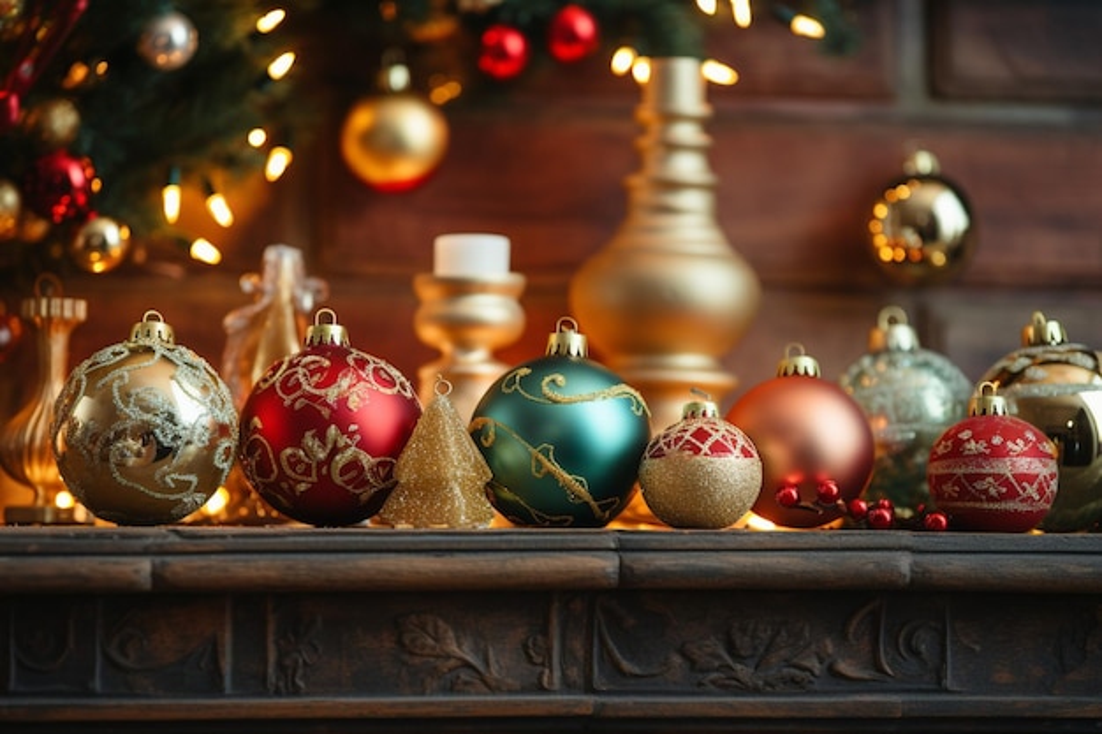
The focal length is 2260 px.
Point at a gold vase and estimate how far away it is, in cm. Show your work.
Pixel: (669, 259)
Edges: (662, 428), (676, 58)
Apparent size = √((676 - 662)² + (428 - 58)²) = 370 px
Real size ≈ 19.2 cm
Depth = focal length · real size / apparent size = 2260 · 19.2 / 370 = 117.3 cm
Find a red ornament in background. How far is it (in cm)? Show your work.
Pixel: (326, 430)
Edges: (303, 521), (345, 330)
Apparent size = √((345 - 303)² + (521 - 330)²) = 196 px
Real size ≈ 8.6 cm
Depth = focal length · real size / apparent size = 2260 · 8.6 / 196 = 99.2 cm
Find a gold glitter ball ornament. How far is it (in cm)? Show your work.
Pixel: (145, 428)
Edges: (131, 523), (159, 314)
Apparent size = √((159 - 131)² + (523 - 314)²) = 211 px
Real size ≈ 9.1 cm
Depth = focal length · real size / apparent size = 2260 · 9.1 / 211 = 97.5 cm
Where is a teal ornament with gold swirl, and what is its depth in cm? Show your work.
Pixel: (562, 439)
Edges: (558, 527), (564, 319)
Apparent size = √((564 - 558)² + (527 - 319)²) = 208 px
Real size ≈ 9.2 cm
Depth = focal length · real size / apparent size = 2260 · 9.2 / 208 = 100.0 cm
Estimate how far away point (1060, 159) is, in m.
1.303
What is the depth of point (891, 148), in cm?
129.7
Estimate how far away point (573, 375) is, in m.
1.008
